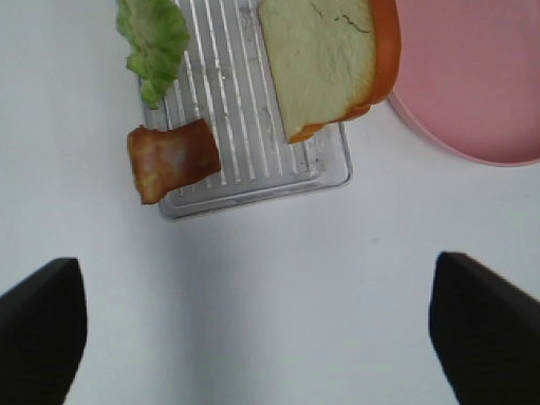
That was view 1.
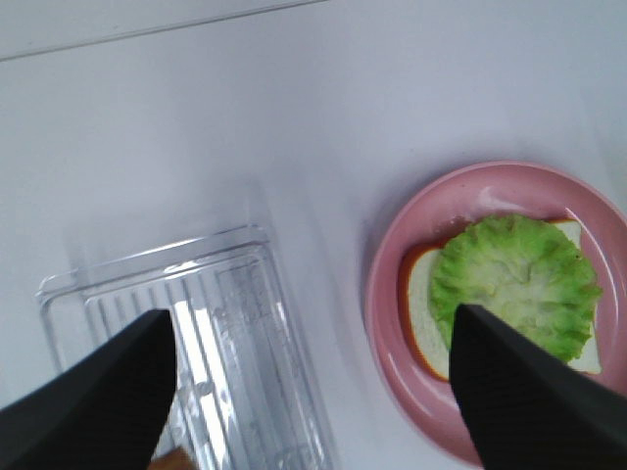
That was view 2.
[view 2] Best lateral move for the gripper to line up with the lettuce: right.
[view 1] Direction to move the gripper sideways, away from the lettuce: right.
